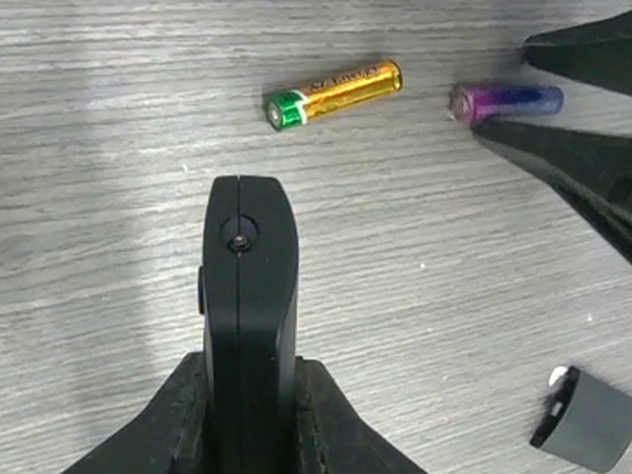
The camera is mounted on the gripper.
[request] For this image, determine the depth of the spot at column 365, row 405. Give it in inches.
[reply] 10.6 inches
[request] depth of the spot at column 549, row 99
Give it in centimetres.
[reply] 26.9 centimetres
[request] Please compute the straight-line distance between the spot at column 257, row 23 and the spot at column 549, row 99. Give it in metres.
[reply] 0.113 metres
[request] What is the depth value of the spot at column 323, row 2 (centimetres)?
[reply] 22.2 centimetres
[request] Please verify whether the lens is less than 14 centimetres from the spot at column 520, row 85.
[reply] no
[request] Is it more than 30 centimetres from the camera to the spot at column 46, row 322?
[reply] no
